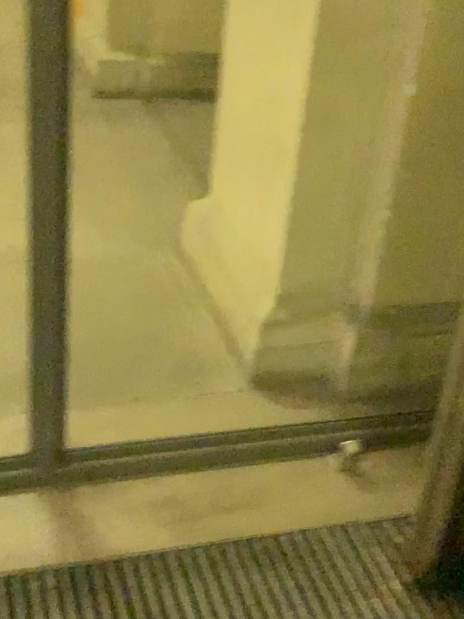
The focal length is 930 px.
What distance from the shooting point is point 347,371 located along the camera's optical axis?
260 centimetres

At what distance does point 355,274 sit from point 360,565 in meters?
0.85

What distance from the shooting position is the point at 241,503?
220 centimetres

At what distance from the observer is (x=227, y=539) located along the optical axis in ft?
6.84

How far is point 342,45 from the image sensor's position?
89.6 inches

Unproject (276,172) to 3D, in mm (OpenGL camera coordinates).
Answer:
(120, 370, -2521)

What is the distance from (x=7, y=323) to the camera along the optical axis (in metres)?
2.77

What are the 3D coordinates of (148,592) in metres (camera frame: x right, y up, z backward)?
(-0.17, -0.57, -1.93)

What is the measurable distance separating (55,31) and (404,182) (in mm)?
1051

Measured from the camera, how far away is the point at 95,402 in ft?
8.12

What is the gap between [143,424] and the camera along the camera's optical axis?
2413 mm

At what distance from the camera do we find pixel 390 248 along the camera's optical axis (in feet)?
8.22

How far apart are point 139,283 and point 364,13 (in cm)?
122

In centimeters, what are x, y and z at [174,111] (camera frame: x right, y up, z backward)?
(-29, 100, -468)

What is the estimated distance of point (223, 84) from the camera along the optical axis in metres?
2.91
